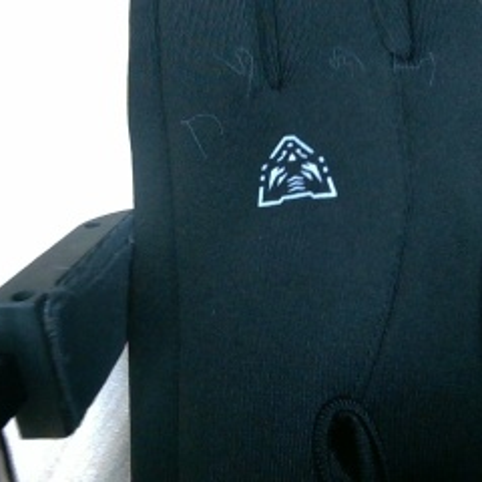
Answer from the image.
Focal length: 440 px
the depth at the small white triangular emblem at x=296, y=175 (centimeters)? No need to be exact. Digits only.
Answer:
10
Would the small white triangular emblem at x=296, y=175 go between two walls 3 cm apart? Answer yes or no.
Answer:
Yes
